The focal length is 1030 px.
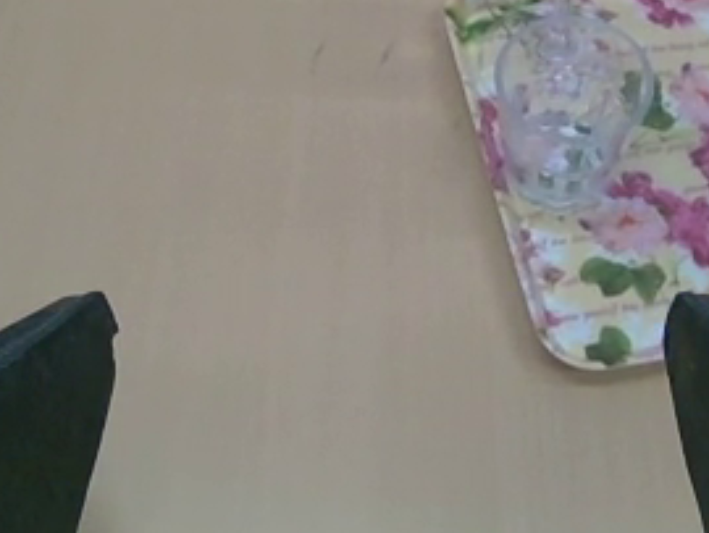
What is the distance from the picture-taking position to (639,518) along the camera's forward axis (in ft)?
1.297

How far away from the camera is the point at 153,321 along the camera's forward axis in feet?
1.446

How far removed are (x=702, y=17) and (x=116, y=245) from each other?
0.309 metres

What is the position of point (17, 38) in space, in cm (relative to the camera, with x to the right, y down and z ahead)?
(-16.7, -11.4, 51.6)

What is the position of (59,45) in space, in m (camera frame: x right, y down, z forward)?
(-0.145, -0.109, 0.513)

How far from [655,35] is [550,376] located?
193 millimetres

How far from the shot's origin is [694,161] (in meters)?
0.465

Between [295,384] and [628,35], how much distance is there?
24.2cm

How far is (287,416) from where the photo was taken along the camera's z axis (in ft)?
1.376

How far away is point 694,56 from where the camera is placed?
49.4 centimetres

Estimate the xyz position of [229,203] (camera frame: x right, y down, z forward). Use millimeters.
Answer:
(-55, -29, 467)

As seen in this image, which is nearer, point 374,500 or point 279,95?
point 374,500

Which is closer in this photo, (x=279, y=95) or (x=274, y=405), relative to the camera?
(x=274, y=405)

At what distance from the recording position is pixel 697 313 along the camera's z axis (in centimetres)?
13.5

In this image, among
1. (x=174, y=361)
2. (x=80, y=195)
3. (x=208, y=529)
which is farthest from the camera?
(x=80, y=195)

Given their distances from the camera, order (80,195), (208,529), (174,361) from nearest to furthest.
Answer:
(208,529) < (174,361) < (80,195)

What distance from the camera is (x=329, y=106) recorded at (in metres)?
0.490

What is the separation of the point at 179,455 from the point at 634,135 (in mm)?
247

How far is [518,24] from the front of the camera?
505 millimetres

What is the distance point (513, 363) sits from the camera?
427mm

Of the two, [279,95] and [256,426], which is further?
[279,95]

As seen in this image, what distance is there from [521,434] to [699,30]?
0.764 feet

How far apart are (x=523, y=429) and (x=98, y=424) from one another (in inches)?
11.33
